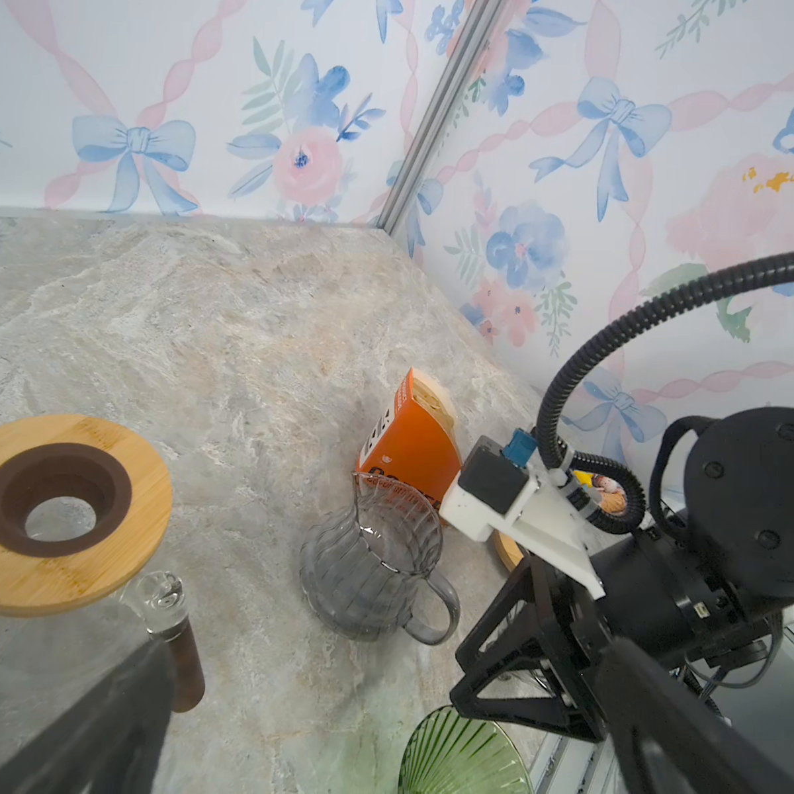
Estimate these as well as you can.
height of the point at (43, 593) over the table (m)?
0.122
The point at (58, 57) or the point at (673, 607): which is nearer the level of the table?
point at (58, 57)
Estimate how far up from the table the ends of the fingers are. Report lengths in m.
0.269
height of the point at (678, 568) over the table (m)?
0.237
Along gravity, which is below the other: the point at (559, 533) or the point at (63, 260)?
point at (63, 260)
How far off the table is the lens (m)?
0.360
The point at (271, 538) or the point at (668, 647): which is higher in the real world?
point at (668, 647)
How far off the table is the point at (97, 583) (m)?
0.122
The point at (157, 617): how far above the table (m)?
0.101
